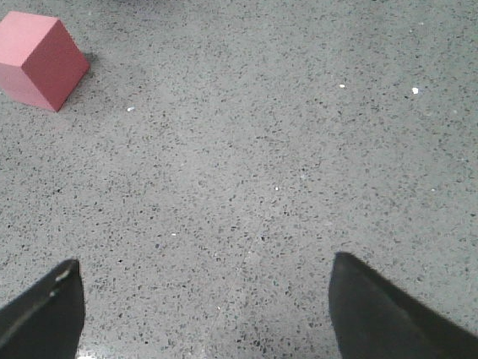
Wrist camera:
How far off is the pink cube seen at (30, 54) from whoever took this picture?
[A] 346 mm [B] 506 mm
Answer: A
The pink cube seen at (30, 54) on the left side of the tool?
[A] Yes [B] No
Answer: A
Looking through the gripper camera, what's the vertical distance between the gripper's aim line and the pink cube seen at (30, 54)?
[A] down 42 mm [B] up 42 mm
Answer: B
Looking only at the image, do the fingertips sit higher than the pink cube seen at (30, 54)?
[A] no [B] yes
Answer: A
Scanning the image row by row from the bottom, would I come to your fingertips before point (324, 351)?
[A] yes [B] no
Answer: B
